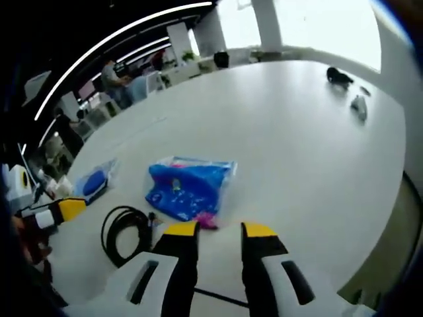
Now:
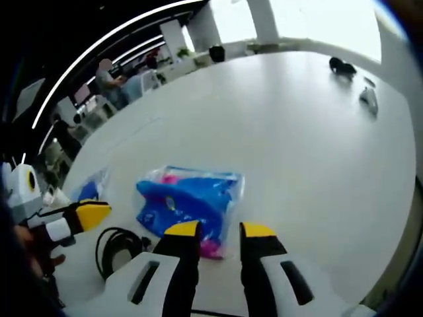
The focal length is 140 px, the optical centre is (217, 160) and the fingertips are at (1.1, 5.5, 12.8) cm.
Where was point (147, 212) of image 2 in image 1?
[155, 193]
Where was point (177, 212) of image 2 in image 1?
[182, 191]
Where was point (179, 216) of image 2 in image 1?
[183, 195]
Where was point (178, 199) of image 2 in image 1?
[184, 181]
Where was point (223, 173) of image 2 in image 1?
[222, 162]
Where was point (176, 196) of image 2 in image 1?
[182, 178]
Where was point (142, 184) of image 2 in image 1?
[154, 167]
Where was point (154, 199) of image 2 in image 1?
[162, 181]
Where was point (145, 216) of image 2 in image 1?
[153, 196]
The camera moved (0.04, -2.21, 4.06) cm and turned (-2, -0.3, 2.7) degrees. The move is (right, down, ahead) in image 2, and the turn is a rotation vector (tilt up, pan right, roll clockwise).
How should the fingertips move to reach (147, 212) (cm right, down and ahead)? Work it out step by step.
In image 1: (155, 193)
Lens distortion: too large to triangulate
Depth by eye ≈ 16.6 cm
Right of the camera ≈ -9.7 cm
Down from the camera ≈ 7.2 cm
From the fingertips = (right, down, depth) - fingertips = (-9.7, 7.2, 16.6) - (1.1, 5.5, 12.8) = (-10.8, 1.7, 3.8) cm
Between the fingers? no
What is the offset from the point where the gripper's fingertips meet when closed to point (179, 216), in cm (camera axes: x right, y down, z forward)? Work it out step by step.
In image 1: (183, 195)
Lens distortion: too large to triangulate
Depth by eye ≈ 15.3 cm
Right of the camera ≈ -4.6 cm
Down from the camera ≈ 6.7 cm
From the fingertips = (right, down, depth) - fingertips = (-4.6, 6.7, 15.3) - (1.1, 5.5, 12.8) = (-5.7, 1.2, 2.5) cm
Between the fingers? no
